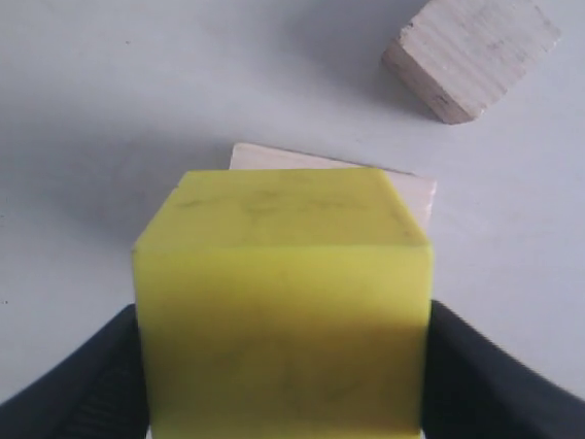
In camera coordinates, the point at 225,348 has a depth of 9.7 cm.
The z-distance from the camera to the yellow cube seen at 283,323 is 9.6 cm.
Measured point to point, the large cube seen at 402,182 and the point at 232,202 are 9.8 cm apart.
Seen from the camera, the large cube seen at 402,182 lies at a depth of 19.8 cm.
